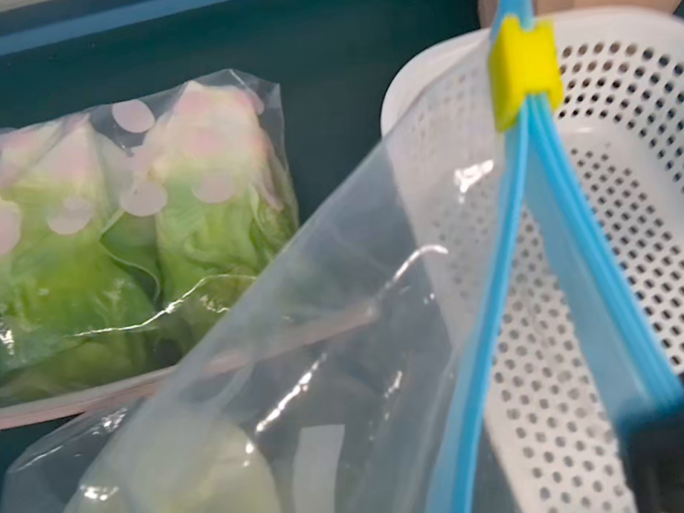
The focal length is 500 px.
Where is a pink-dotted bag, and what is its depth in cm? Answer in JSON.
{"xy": [246, 95], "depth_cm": 33.2}
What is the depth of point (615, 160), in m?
0.381
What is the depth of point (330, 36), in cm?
44.7
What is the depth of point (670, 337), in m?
0.332
